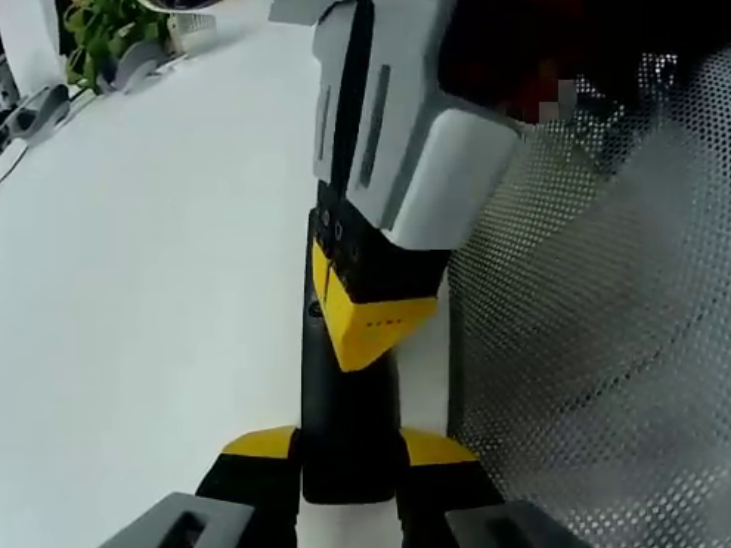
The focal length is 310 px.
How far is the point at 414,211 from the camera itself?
5.6 cm

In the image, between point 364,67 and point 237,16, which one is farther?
point 237,16

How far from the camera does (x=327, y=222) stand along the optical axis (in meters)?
0.096

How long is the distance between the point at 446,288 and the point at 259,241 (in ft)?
0.355

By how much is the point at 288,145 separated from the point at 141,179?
0.134 meters

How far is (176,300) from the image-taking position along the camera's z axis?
14.9 cm

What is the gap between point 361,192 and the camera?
0.218 feet

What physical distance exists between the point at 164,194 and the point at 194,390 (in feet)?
0.507

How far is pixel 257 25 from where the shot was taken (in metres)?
0.546

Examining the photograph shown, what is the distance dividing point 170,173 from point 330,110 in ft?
0.646

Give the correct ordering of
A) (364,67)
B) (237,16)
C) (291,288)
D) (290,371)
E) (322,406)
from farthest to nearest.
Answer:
(237,16) > (291,288) > (290,371) > (322,406) > (364,67)

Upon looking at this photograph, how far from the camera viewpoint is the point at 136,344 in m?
0.132

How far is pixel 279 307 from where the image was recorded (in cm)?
15.0

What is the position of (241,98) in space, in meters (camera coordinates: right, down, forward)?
(-0.133, -0.193, 0.282)

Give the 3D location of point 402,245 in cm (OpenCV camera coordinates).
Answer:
(0.7, -0.5, 6.1)

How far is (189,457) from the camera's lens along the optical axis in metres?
0.106

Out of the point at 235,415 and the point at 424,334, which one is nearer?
the point at 235,415
